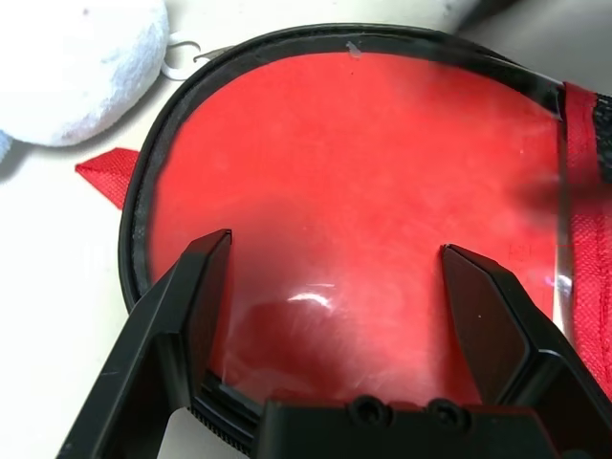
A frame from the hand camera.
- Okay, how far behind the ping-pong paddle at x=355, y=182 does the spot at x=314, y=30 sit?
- 29 mm
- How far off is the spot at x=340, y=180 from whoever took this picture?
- 151 mm
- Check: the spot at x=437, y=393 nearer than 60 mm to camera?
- no
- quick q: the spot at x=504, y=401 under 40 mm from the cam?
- no
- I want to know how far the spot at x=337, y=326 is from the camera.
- 127 mm
